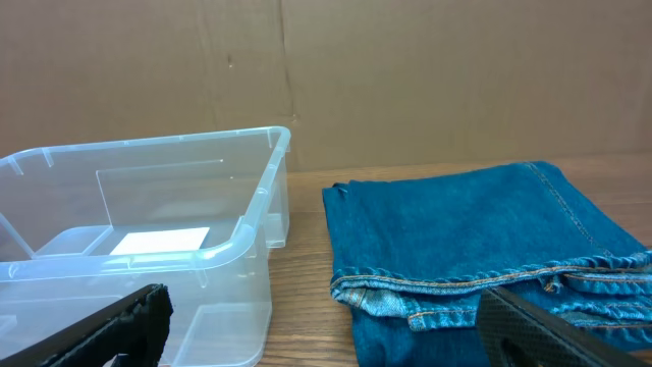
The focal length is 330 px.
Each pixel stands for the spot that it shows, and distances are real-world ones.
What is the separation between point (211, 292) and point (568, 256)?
285 mm

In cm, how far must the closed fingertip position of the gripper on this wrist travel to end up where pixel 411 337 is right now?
18.8

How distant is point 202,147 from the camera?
0.454 m

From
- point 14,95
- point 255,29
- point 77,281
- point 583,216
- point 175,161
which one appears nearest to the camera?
point 77,281

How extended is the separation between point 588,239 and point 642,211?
0.221 meters

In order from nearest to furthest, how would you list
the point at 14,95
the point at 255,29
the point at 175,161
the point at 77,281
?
the point at 77,281
the point at 175,161
the point at 255,29
the point at 14,95

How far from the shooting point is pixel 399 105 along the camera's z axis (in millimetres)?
589

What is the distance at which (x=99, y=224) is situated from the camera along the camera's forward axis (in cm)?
50.7

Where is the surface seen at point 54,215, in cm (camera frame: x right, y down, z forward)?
(-39.9, 5.0, 48.6)

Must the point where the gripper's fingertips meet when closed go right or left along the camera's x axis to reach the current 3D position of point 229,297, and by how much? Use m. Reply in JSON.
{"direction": "left", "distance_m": 0.066}

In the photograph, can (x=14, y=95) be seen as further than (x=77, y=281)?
Yes

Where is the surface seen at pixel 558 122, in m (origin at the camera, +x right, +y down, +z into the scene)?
(0.417, -0.105, 0.580)

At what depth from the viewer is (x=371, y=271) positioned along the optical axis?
271mm

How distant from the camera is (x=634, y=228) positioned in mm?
393

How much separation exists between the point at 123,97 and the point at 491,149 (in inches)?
27.27

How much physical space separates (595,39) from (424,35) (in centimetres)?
27.0

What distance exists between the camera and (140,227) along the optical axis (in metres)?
0.494

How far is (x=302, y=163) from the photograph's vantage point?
64.8 cm

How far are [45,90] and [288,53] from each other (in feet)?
1.555

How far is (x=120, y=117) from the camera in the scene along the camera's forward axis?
24.94 inches

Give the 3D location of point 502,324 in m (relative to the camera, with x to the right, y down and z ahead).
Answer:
(0.046, 0.036, 0.083)

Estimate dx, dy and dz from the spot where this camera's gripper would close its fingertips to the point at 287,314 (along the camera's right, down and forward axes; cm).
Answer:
(-3.5, 9.8, 23.7)

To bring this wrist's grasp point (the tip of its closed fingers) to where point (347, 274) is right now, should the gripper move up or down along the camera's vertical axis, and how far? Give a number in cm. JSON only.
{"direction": "down", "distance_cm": 4.1}

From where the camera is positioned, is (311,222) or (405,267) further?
(311,222)

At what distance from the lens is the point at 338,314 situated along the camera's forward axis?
0.325 m

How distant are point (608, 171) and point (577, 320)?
403 mm

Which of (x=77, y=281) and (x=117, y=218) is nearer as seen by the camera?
(x=77, y=281)
